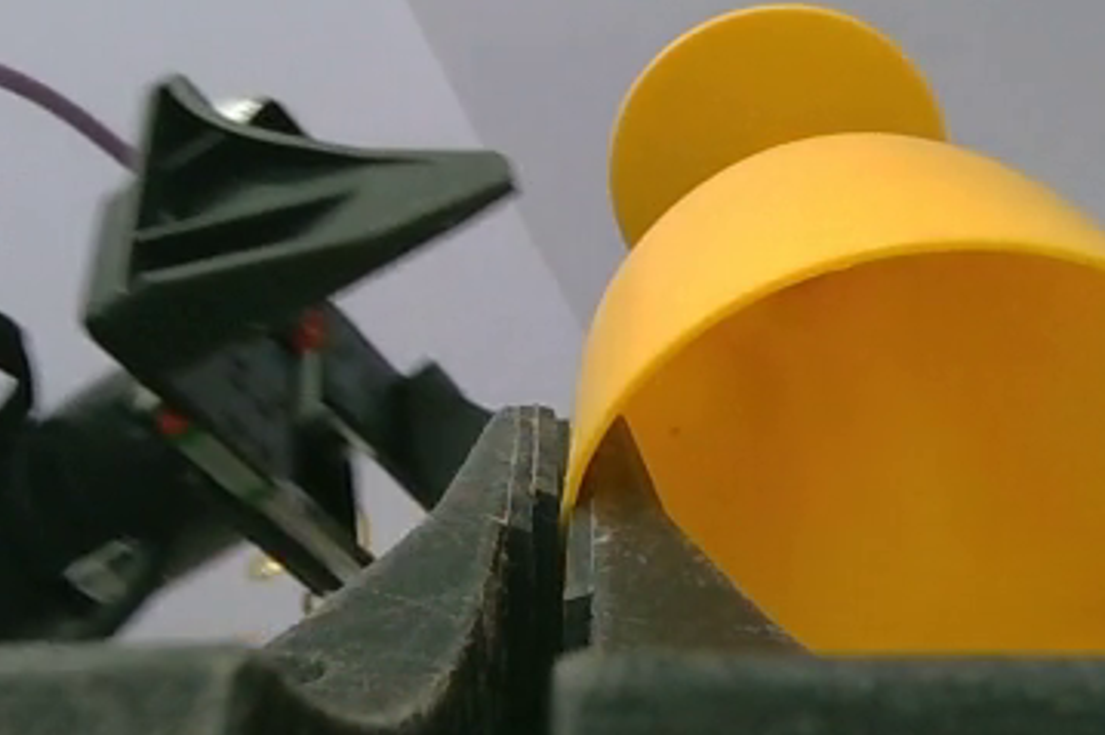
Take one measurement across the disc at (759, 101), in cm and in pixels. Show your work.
Actual span ≈ 6.6 cm
Opposite edges: (610, 153), (901, 53)
Span in the image = √((901 − 610)² + (153 − 53)²) = 308 px
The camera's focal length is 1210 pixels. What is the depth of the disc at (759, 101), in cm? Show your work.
Depth = focal length × actual span / span in the image = 1210 × 6.6 / 308 = 25.9 cm
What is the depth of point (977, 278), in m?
0.174
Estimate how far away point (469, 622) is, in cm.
8.2
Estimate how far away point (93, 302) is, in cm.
23.5
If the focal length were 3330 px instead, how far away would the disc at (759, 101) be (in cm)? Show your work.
Depth = focal length × actual span / span in the image = 3330 × 6.6 / 308 = 71.4 cm
